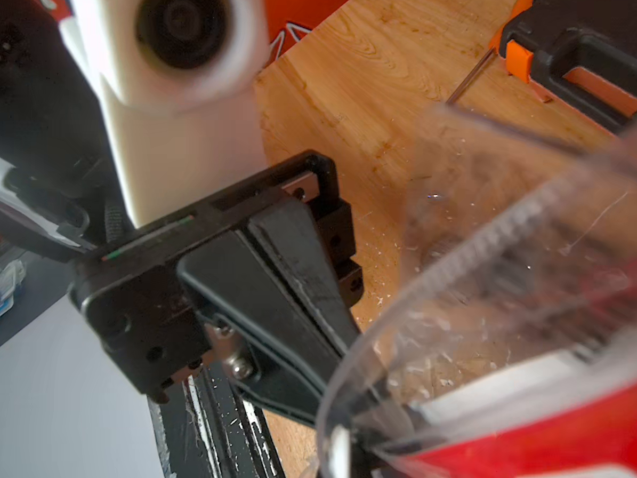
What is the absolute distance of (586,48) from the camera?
1.195ft

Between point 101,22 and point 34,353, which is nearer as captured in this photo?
point 101,22

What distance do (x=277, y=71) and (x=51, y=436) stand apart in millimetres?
624

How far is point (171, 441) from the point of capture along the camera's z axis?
418 millimetres

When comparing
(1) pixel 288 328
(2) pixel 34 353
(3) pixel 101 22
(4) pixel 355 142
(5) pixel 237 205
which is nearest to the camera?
(3) pixel 101 22

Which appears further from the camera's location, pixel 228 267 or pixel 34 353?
pixel 34 353

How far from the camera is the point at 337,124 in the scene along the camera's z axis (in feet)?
1.774

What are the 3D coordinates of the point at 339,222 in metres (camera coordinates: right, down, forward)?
(0.010, -0.006, 0.156)

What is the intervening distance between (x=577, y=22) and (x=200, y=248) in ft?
1.490

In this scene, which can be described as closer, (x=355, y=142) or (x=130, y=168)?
(x=130, y=168)

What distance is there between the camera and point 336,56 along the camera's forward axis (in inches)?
24.16

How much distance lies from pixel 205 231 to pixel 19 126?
0.115m

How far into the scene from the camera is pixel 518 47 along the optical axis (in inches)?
15.69

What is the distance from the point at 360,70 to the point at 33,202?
19.39 inches

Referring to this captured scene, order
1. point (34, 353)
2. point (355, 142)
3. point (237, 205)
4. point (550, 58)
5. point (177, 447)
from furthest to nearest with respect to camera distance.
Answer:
1. point (34, 353)
2. point (355, 142)
3. point (177, 447)
4. point (550, 58)
5. point (237, 205)

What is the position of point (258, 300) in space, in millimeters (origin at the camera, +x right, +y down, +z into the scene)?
(-18, 18, 114)

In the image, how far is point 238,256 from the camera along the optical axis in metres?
0.123

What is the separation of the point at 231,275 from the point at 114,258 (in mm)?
40

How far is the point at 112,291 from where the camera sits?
117mm

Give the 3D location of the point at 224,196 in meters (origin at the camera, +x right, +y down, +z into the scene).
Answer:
(-0.034, -0.014, 0.138)

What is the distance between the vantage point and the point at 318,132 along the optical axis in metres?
0.551

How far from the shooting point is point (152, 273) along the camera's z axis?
12.1 cm

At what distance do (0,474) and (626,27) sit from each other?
908mm
